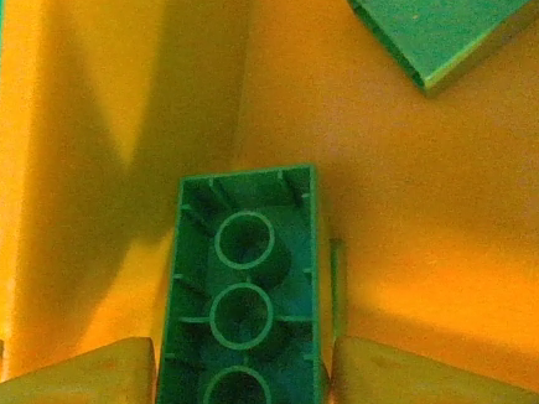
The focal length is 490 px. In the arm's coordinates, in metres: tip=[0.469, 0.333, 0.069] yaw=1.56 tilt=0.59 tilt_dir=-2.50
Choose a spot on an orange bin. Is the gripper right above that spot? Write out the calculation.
Orange bin: at (123, 66)
Going straight down, the gripper lands at: (243, 362)
Error right in the image ≈ -0.021 m
Error up in the image ≈ 0.058 m
Image right, in the arm's axes = (cos(yaw), sin(yaw)) = (cos(1.56), sin(1.56)) = (0.011, 1.000)
Image up, in the arm's axes = (-sin(yaw), cos(yaw)) = (-1.000, 0.011)
Move = error right * image right + error up * image up = -0.021 * (0.011, 1.000) + 0.058 * (-1.000, 0.011) = (-0.058, -0.020) m
New position = tip + move = (0.469, 0.333) + (-0.058, -0.020) = (0.411, 0.313) m
Distance to move = sqrt((-0.058)^2 + (-0.020)^2) = 0.061 m
Lined up (within 0.02 m)? 0.061 >= 0.02, so no
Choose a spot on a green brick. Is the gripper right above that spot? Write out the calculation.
Green brick: at (241, 252)
Going straight down, the gripper lands at: (243, 362)
Error right in the image ≈ -0.005 m
Error up in the image ≈ 0.020 m
Image right, in the arm's axes = (cos(yaw), sin(yaw)) = (cos(1.56), sin(1.56)) = (0.011, 1.000)
Image up, in the arm's axes = (-sin(yaw), cos(yaw)) = (-1.000, 0.011)
Move = error right * image right + error up * image up = -0.005 * (0.011, 1.000) + 0.020 * (-1.000, 0.011) = (-0.020, -0.005) m
New position = tip + move = (0.469, 0.333) + (-0.020, -0.005) = (0.449, 0.328) m
Distance to move = sqrt((-0.020)^2 + (-0.005)^2) = 0.021 m
Lined up (within 0.02 m)? 0.021 >= 0.02, so no
